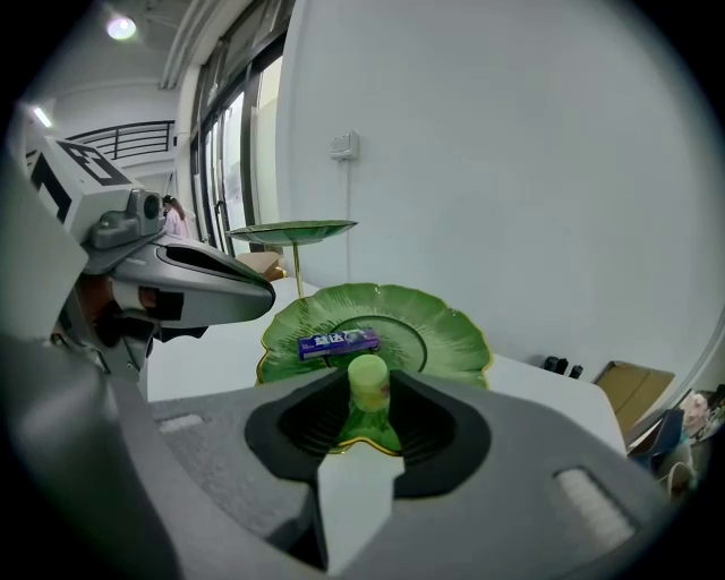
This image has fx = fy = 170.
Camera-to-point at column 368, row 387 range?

about 3.8 inches

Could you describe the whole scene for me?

A wide, fisheye view looks past gray and black gripper jaws toward green gold-rimmed dishes on a white table, with a purple packet lying on one of them. Another robotic gripper with black-and-white markers reaches in from the left. Behind are a plain pale wall, tall dark-framed windows and a person in the distance.

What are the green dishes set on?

A white table

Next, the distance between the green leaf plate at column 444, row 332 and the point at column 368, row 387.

about 4.3 inches

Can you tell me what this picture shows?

A robot gripper holds a small light green cylindrical object near a green scalloped plate with a purple packet on it.

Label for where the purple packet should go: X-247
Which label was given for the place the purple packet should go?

X-247

